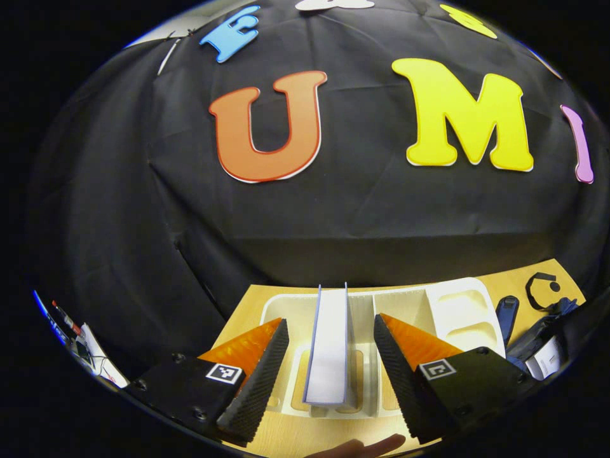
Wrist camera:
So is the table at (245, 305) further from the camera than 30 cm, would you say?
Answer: yes
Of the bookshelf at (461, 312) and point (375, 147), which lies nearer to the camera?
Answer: the bookshelf at (461, 312)
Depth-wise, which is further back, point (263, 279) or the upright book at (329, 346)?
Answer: point (263, 279)
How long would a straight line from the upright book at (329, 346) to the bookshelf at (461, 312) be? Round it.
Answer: 21 cm
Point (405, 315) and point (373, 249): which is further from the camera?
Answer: point (373, 249)
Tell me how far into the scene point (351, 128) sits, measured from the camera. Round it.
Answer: 36 cm
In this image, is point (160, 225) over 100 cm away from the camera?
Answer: no
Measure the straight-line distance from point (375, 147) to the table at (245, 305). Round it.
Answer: 57 cm
